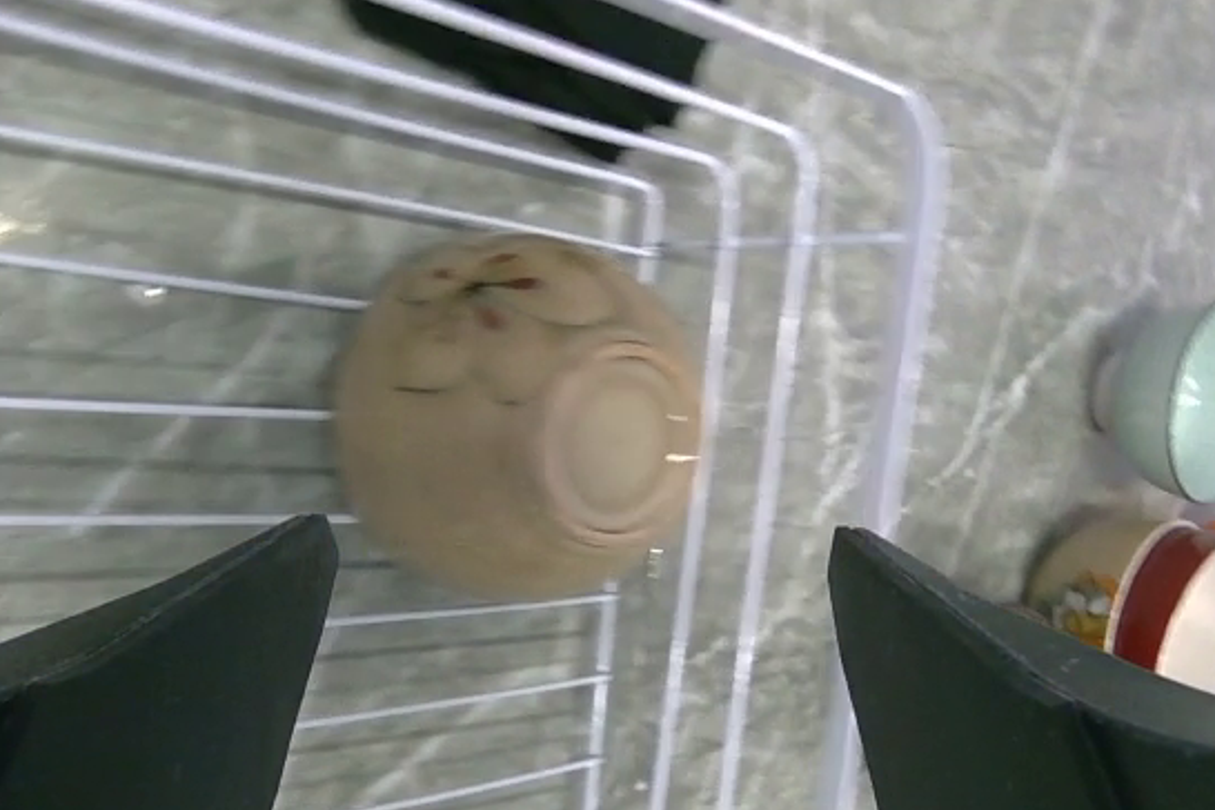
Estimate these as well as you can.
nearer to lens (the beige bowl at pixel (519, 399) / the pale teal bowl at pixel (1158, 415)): The beige bowl
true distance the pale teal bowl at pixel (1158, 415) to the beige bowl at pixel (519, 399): 38 cm
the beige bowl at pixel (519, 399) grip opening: 10 cm
